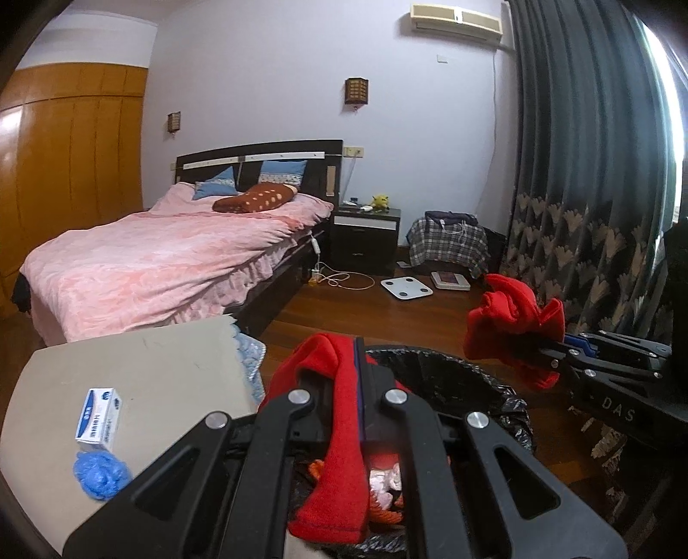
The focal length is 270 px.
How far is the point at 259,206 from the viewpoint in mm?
1595

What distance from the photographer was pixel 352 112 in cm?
190.2

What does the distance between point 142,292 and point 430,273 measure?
1.881 m

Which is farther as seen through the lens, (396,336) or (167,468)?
(396,336)

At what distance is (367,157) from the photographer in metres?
2.030

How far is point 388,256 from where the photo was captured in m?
1.929

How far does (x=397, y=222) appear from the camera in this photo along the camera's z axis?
1.815 metres

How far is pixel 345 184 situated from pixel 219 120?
5.049 feet

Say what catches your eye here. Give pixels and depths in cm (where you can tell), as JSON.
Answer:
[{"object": "crumpled blue glove", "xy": [101, 471]}, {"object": "beige table", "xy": [142, 379], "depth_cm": 31.5}, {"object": "small white-blue box", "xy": [98, 415]}, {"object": "nightstand", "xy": [366, 237], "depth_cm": 189.7}, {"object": "black-lined trash bin", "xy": [465, 387], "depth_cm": 36.5}, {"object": "pink bed", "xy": [172, 254], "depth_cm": 80.1}]

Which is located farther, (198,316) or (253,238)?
(253,238)

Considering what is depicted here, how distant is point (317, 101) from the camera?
6.260ft

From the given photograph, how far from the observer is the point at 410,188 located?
2.053 metres

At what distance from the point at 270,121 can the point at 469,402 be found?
100.30 inches

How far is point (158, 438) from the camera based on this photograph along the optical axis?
0.231 metres

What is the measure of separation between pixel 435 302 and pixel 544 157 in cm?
123.7

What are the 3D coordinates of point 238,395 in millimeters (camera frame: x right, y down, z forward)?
(-153, 162, 332)

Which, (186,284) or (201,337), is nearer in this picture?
(201,337)

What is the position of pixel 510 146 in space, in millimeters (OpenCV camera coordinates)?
(1391, -1142, 1696)
